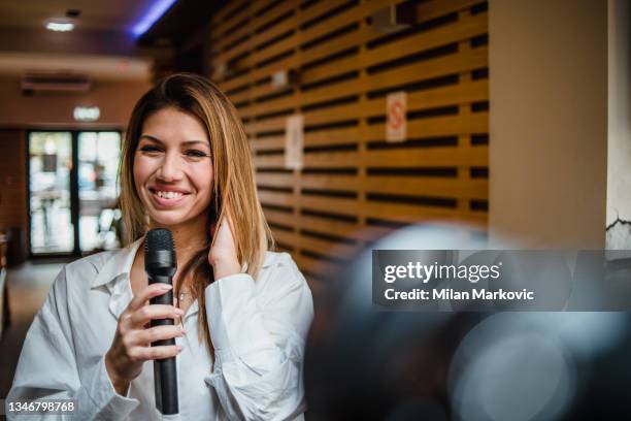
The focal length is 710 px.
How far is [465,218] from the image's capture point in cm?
252

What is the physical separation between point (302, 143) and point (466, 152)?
174 centimetres

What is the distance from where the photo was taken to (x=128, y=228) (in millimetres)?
1355

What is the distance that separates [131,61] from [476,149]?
17.9 ft

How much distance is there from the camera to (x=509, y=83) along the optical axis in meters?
2.20

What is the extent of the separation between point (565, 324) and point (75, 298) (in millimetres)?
878

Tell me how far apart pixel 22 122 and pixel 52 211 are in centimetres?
543

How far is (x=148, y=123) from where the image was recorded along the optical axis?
1.21 metres

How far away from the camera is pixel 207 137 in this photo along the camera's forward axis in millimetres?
1192

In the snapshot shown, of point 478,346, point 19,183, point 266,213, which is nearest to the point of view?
point 478,346

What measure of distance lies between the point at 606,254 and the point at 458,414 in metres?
0.80

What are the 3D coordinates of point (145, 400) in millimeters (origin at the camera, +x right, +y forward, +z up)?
(-285, 1196, -320)

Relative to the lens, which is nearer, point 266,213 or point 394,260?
point 394,260

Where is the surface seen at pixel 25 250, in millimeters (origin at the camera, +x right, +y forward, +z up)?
(-2708, 6637, -370)

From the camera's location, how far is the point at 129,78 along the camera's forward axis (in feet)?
31.4

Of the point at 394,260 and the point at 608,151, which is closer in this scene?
the point at 394,260

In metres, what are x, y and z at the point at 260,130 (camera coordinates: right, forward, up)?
(-0.38, 4.89, 0.55)

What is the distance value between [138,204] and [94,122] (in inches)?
356

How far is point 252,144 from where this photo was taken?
5125 mm

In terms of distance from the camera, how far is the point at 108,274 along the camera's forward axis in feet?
4.02

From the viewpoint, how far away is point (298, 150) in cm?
416

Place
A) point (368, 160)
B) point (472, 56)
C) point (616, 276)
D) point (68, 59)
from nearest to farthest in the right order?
point (616, 276)
point (472, 56)
point (368, 160)
point (68, 59)

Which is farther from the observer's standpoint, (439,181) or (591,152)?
(439,181)
